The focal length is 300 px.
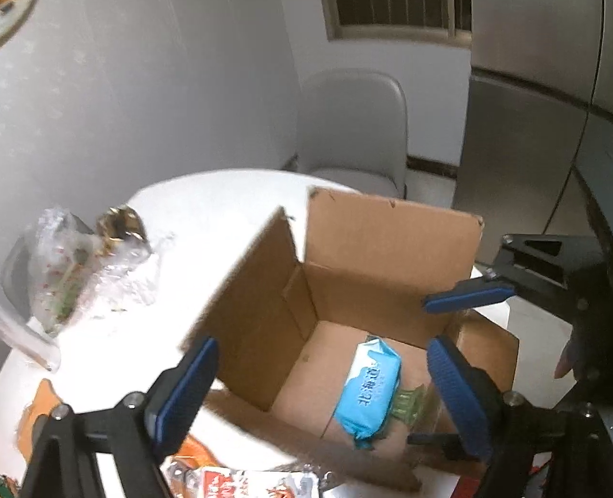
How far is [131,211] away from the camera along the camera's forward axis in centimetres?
57.3

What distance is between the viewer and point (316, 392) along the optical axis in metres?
0.296

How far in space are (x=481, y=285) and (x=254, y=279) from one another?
0.155m

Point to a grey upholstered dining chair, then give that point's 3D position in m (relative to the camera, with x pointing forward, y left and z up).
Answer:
[354,124], at (1.019, -0.174, 0.463)

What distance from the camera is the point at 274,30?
145.6cm

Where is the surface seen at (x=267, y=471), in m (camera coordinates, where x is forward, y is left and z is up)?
(0.233, 0.043, -0.223)

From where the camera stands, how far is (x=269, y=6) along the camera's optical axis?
1322 millimetres

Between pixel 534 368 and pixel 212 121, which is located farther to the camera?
pixel 212 121

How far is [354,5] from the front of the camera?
4.337ft

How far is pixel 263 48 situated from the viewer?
144.9 centimetres

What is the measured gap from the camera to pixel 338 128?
1.058 meters

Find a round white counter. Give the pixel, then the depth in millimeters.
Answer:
(209, 201), 588 millimeters

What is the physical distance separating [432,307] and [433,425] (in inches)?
3.40

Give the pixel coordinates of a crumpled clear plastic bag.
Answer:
(66, 269)

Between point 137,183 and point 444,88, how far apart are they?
1.691 m

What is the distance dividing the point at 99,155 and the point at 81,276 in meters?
0.731

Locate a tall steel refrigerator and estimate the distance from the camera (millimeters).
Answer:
[532, 91], 601 millimeters

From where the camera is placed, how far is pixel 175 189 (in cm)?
65.9

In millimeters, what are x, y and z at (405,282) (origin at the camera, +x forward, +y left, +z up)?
(238, -83, -28)

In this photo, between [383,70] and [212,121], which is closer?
[212,121]

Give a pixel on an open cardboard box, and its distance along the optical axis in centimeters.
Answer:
[393,258], 23.8 centimeters
